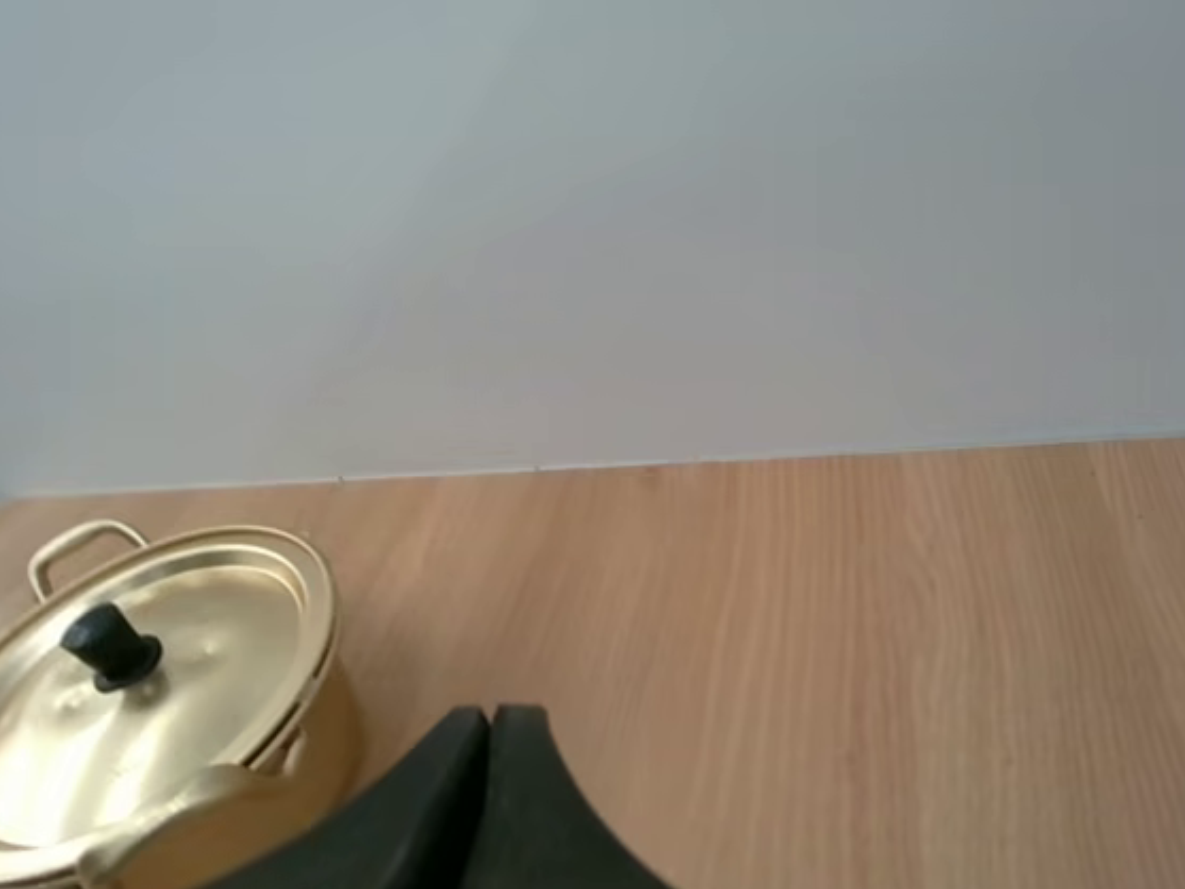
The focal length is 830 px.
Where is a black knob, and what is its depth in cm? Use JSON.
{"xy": [103, 639], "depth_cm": 29.8}
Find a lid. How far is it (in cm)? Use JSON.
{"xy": [173, 664], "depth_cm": 31.2}
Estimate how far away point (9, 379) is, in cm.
55.4
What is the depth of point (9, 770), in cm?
29.5
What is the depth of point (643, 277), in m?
0.39
